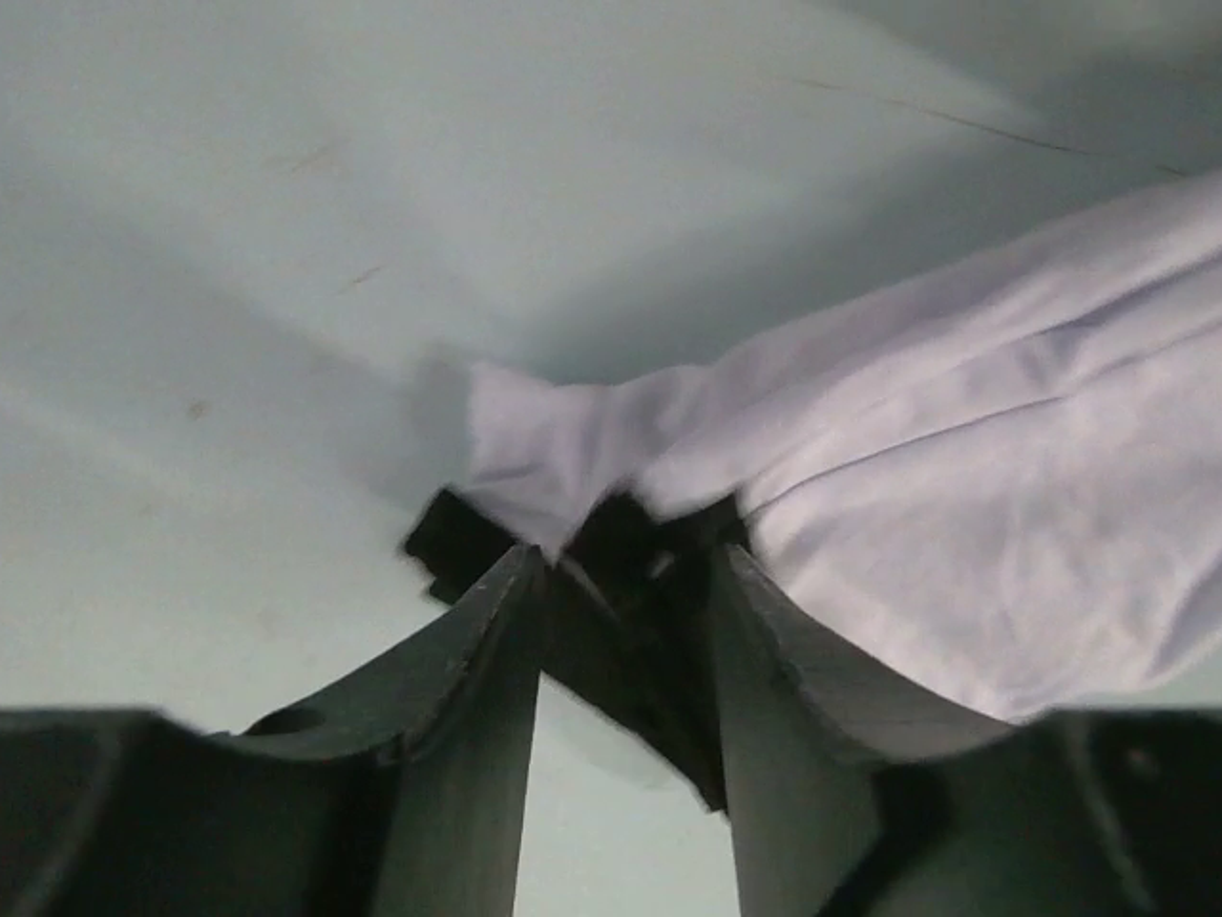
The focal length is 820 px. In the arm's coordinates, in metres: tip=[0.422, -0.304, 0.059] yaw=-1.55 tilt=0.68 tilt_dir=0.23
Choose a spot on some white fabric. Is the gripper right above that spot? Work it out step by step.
White fabric: at (1075, 457)
Spot straight below the gripper: (636, 545)
Offset right in the picture ~ 0.081 m
Offset up in the picture ~ 0.018 m
Picture right, in the arm's axes = (cos(yaw), sin(yaw)) = (cos(-1.55), sin(-1.55)) = (0.021, -1.000)
Picture up, in the arm's axes = (-sin(yaw), cos(yaw)) = (1.000, 0.021)
Move = offset right * picture right + offset up * picture up = 0.081 * (0.021, -1.000) + 0.018 * (1.000, 0.021) = (0.020, -0.081) m
New position = tip + move = (0.422, -0.304) + (0.020, -0.081) = (0.442, -0.385) m
Length of the move = sqrt(0.020**2 + (-0.081)**2) = 0.083 m
Lined up (within 0.02 m)? 0.083 >= 0.02, so no
